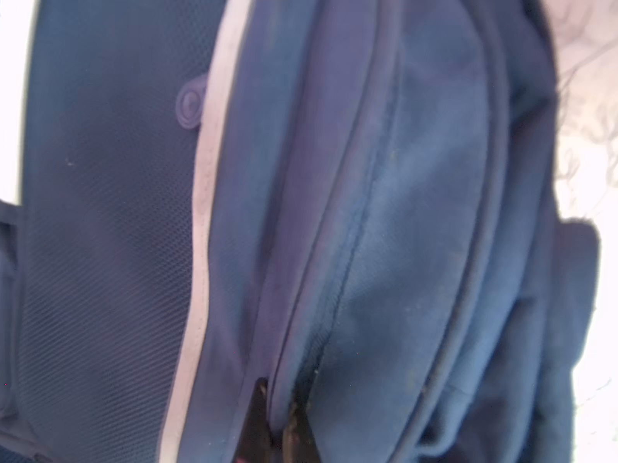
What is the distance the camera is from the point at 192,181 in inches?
3.92

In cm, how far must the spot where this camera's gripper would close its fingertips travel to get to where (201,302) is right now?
4.4

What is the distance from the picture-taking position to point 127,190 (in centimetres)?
10.6

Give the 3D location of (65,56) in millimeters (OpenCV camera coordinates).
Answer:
(-109, -73, 106)

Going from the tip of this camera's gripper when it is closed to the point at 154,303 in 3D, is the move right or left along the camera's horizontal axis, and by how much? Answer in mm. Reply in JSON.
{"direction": "left", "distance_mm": 58}

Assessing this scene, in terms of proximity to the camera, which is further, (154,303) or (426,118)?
(154,303)

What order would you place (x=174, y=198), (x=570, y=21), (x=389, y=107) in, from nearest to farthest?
(x=389, y=107) → (x=174, y=198) → (x=570, y=21)

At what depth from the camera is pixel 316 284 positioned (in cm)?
8.2

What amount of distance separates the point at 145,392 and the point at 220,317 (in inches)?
2.24

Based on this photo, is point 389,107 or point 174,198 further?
point 174,198

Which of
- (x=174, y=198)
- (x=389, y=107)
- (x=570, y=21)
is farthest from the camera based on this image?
(x=570, y=21)

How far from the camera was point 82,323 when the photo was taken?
114mm

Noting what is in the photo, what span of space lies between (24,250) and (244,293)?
4.97 inches

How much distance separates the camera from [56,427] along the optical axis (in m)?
0.12

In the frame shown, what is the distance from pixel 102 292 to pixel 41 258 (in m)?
0.04

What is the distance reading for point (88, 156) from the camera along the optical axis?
108 mm

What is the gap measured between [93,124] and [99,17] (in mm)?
40

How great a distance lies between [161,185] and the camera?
0.10 m

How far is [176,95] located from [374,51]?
0.236ft

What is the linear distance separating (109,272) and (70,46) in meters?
0.10

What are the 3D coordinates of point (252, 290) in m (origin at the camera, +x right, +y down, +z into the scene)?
(-0.023, 0.022, 0.097)

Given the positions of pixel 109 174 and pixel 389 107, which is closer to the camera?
pixel 389 107

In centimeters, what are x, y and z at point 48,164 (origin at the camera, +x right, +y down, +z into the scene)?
(-12.7, -3.1, 11.2)

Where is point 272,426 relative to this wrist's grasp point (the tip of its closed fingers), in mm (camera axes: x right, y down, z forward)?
(2, -2, -19)

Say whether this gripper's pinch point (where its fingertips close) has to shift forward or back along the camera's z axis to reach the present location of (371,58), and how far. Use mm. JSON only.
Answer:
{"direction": "back", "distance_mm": 22}

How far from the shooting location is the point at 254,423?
0.07 m

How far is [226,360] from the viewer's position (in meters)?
0.10
